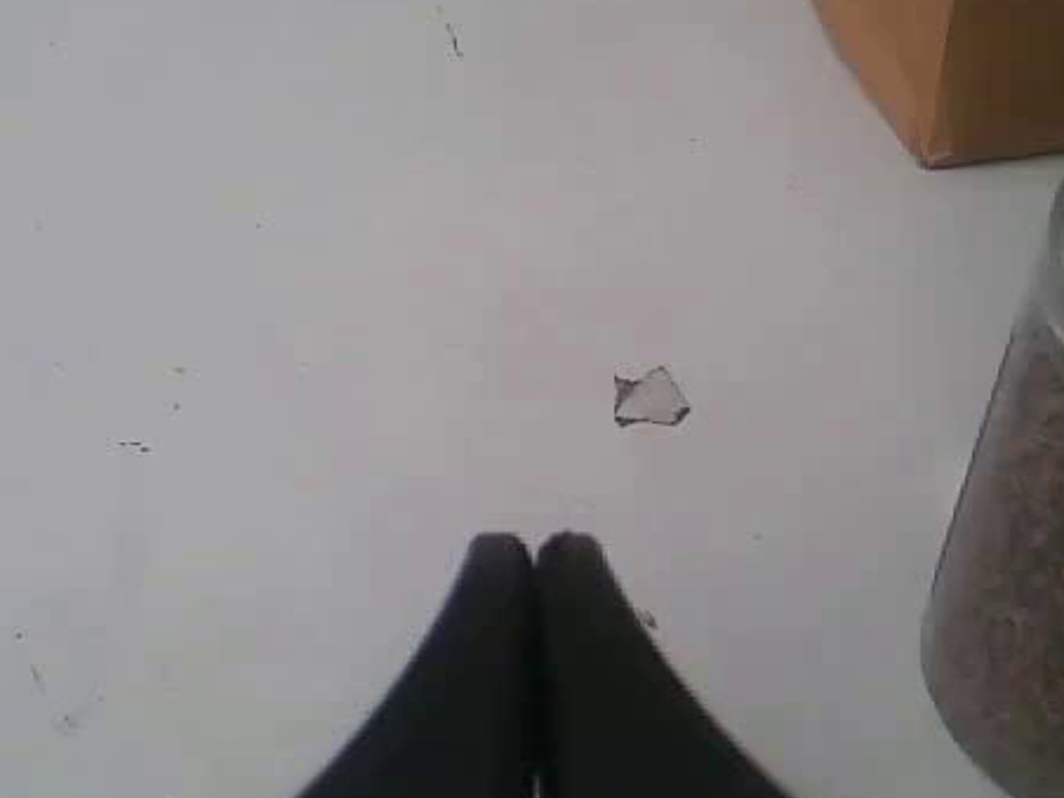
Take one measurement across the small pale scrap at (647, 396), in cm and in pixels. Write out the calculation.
Actual size ≈ 1.8 cm
Edge pixels: (614, 398), (682, 395)
Apparent size = √((682 - 614)² + (398 - 395)²) = 68 px
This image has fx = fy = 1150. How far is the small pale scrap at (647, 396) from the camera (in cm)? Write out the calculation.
Depth = focal length · actual size / apparent size = 1150 · 1.8 / 68 = 30.4 cm
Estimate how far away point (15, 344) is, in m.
0.337
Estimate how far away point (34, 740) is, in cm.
24.8
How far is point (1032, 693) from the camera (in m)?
0.206
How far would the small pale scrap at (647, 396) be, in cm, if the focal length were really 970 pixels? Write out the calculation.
Depth = focal length · actual size / apparent size = 970 · 1.8 / 68 = 25.7 cm
